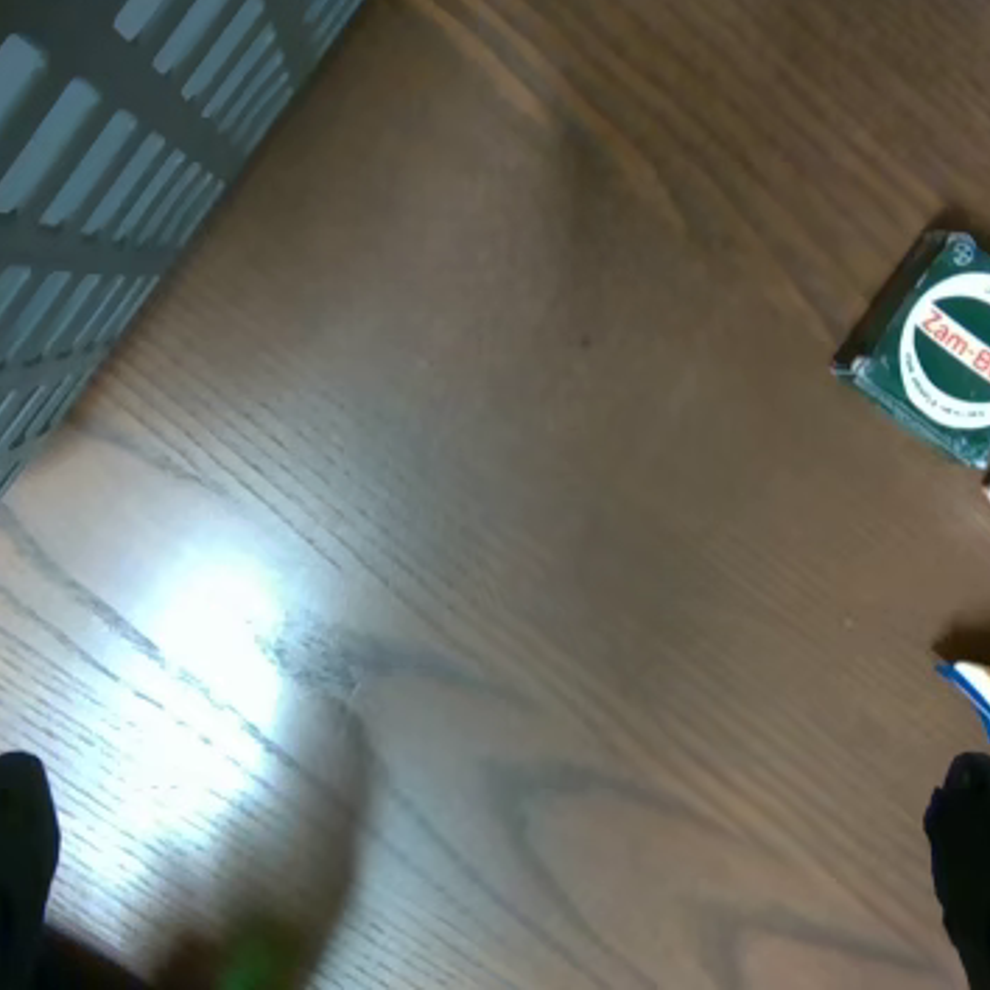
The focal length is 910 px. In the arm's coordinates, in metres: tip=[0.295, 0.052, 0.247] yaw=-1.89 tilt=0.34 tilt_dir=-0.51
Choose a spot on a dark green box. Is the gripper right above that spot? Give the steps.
Dark green box: pixel (955, 350)
Going straight down, the gripper lands at: (437, 494)
Offset right in the picture: about 0.187 m
Offset up in the picture: about 0.056 m
Picture right, in the arm's axes = (cos(yaw), sin(yaw)) = (cos(-1.89), sin(-1.89)) = (-0.314, -0.949)
Picture up, in the arm's axes = (-sin(yaw), cos(yaw)) = (0.949, -0.314)
Move = offset right * picture right + offset up * picture up = 0.187 * (-0.314, -0.949) + 0.056 * (0.949, -0.314) = (-0.006, -0.195) m
Target = tip + move = (0.295, 0.052) + (-0.006, -0.195) = (0.289, -0.143) m
Length of the move = sqrt((-0.006)^2 + (-0.195)^2) = 0.195 m
Lined up (within 0.02 m)? 0.195 >= 0.02, so no
